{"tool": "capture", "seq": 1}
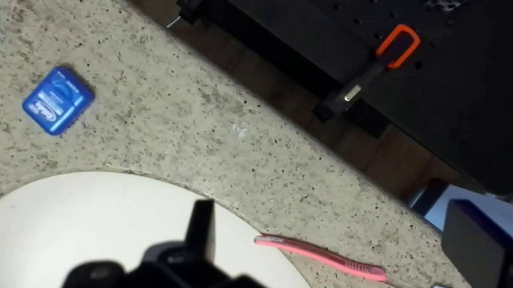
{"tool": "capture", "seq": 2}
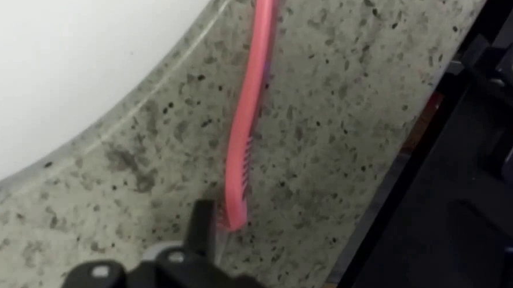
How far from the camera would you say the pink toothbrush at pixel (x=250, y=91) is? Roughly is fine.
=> Approximately 17 centimetres.
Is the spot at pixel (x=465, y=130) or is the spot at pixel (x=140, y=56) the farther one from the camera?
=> The spot at pixel (x=465, y=130) is more distant.
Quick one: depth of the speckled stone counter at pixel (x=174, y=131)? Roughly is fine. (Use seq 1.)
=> About 38 centimetres from the camera.
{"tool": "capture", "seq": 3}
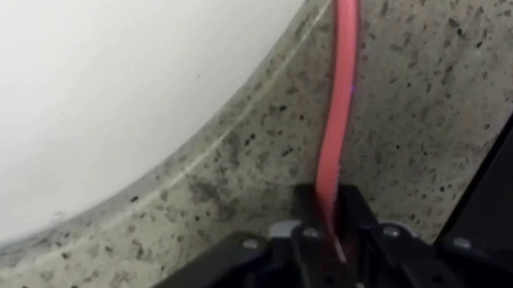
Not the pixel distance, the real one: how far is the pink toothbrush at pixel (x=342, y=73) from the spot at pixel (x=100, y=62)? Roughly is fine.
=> roughly 10 centimetres
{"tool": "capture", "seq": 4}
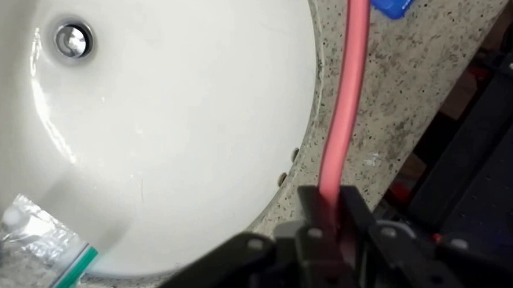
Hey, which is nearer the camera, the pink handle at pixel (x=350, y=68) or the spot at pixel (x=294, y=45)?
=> The pink handle at pixel (x=350, y=68) is the nearer one.
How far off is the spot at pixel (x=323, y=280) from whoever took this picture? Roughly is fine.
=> It's 10 centimetres away.
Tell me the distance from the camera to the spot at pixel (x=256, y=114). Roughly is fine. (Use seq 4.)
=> Looks like 44 centimetres.
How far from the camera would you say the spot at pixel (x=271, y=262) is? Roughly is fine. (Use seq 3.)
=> The depth is 12 centimetres.
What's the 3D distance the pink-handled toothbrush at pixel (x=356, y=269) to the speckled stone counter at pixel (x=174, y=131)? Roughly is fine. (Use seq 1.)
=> 21 centimetres or so.
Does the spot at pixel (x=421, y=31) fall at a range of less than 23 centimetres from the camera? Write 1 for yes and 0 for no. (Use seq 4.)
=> 0
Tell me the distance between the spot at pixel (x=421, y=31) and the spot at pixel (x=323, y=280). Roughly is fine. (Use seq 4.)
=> Roughly 34 centimetres.
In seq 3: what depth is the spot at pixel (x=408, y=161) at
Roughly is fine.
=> Somewhere near 18 centimetres.
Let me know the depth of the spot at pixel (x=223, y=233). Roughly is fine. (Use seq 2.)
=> The depth is 19 centimetres.
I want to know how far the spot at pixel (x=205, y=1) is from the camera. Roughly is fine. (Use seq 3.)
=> 18 centimetres or so.
